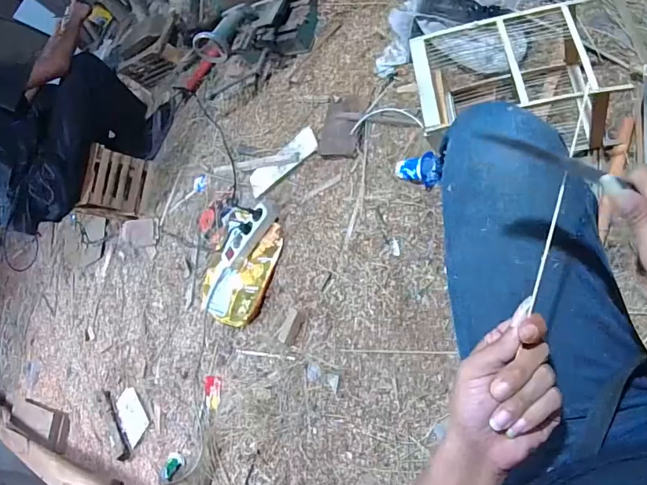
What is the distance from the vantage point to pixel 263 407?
1106 mm

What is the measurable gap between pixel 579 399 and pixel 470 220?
7.58 inches

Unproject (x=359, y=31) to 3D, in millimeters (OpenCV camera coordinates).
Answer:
(57, -576, 1245)

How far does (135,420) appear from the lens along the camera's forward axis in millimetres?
1408

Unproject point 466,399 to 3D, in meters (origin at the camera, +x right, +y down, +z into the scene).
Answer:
(0.101, 0.113, 0.323)

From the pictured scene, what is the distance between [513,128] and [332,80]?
2.978 feet

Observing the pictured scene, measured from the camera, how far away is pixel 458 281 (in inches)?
17.66

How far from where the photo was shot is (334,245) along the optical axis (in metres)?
1.138

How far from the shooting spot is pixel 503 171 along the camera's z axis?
0.404 metres

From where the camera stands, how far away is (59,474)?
4.699 ft

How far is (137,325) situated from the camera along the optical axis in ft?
4.979

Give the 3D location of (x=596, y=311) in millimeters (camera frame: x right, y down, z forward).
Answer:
(243, 58, 383)

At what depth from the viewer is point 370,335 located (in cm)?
101.0

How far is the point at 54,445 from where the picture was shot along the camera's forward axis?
157.9 centimetres
